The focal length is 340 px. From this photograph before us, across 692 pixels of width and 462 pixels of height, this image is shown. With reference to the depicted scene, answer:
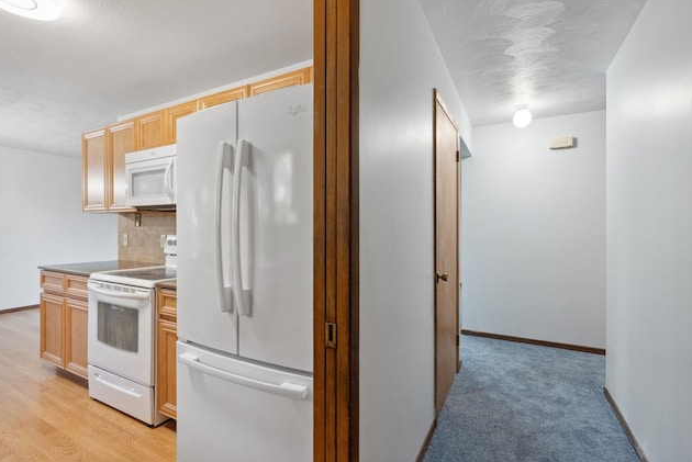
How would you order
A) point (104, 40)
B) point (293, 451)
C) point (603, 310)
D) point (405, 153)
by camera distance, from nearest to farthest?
1. point (293, 451)
2. point (405, 153)
3. point (104, 40)
4. point (603, 310)

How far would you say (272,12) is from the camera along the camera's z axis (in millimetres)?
1784

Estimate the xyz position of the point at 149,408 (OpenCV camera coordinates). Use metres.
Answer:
(-1.22, 1.11, 2.10)

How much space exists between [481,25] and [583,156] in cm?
227

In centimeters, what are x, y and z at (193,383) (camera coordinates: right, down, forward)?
(-70, 70, 156)

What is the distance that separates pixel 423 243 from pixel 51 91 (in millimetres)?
3251

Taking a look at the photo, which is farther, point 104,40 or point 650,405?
point 104,40

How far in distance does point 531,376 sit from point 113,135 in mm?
4230

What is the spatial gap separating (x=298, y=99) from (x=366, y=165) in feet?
1.24

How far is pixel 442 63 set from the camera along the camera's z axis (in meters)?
2.29

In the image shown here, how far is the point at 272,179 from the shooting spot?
1310 mm

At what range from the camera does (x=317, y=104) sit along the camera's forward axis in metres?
1.11

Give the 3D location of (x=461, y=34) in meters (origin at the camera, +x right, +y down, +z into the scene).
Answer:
(0.69, -1.17, 2.02)

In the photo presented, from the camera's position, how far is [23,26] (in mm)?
1873

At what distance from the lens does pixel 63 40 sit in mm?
2005

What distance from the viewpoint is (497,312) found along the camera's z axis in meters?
3.87

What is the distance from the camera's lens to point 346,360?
1068 mm

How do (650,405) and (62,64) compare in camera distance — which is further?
(62,64)

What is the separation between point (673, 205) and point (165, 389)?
282 cm

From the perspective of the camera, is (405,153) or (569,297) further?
(569,297)

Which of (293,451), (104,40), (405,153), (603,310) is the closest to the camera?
(293,451)

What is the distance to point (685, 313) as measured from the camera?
4.56 feet

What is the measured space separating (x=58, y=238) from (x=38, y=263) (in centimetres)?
45
